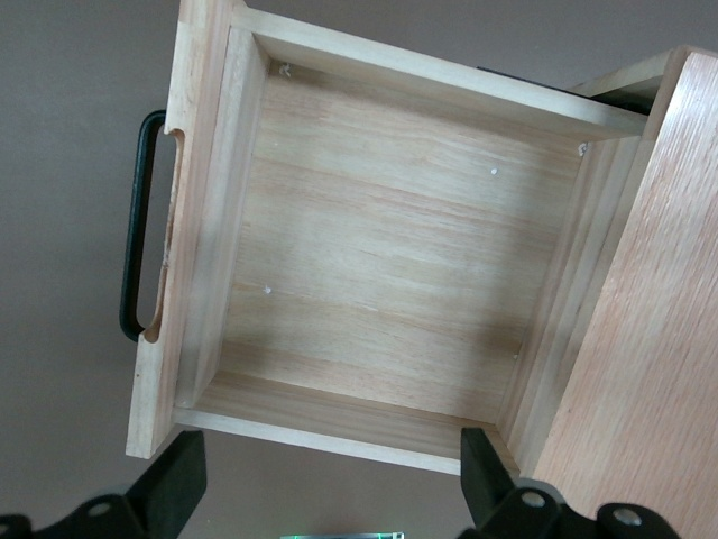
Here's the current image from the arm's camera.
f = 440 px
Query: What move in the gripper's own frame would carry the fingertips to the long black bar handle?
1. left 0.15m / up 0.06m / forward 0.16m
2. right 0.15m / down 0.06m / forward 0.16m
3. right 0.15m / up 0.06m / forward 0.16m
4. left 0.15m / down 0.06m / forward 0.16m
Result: 1. left 0.15m / up 0.06m / forward 0.16m
